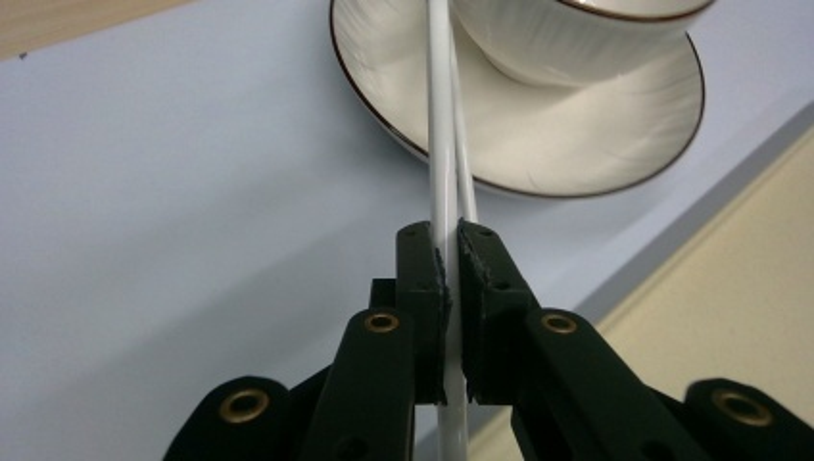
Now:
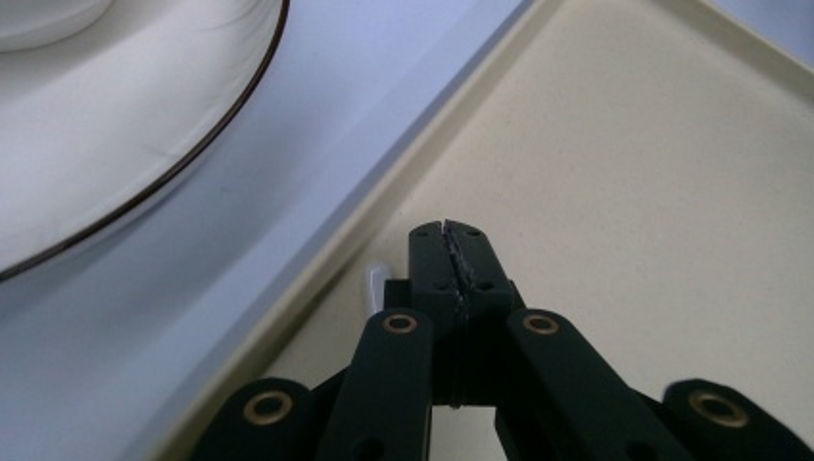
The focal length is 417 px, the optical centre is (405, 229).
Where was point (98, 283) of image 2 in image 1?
[563, 213]
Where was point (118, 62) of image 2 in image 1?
[578, 99]
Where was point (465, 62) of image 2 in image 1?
[759, 143]
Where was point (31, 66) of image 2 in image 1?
[541, 93]
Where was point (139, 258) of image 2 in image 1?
[581, 206]
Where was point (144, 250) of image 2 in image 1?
[584, 203]
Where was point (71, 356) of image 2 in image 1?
[555, 245]
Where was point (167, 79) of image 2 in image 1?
[605, 115]
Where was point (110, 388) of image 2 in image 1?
[574, 267]
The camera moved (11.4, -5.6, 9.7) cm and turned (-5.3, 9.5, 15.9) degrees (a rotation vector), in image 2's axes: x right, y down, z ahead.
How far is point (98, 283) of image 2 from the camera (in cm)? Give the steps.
Match in image 1: (563, 213)
Lens distortion: small
With the camera's turn undone = (563, 213) rotated by (5.3, -9.5, -15.9) degrees = (475, 144)
Parallax in x = 475 - 98 = 377 px
Pixels from centre = 475 - 405 = 70 px
Depth = (focal length × move right - pixels from centre × move ahead) / parallax = (417 × 11.4 - 70 × 9.7) / 377 = (4753.8 - 679) / 377 = 4074.8 / 377 = 10.8 cm
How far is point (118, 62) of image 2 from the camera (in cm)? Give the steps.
Match in image 1: (578, 99)
Lens distortion: small
With the camera's turn undone = (578, 99) rotated by (5.3, -9.5, -15.9) degrees = (461, 30)
Parallax in x = 461 - 118 = 343 px
Pixels from centre = 461 - 405 = 56 px
Depth = (focal length × move right - pixels from centre × move ahead) / parallax = (417 × 11.4 - 56 × 9.7) / 343 = (4753.8 - 543.2) / 343 = 4210.6 / 343 = 12.3 cm
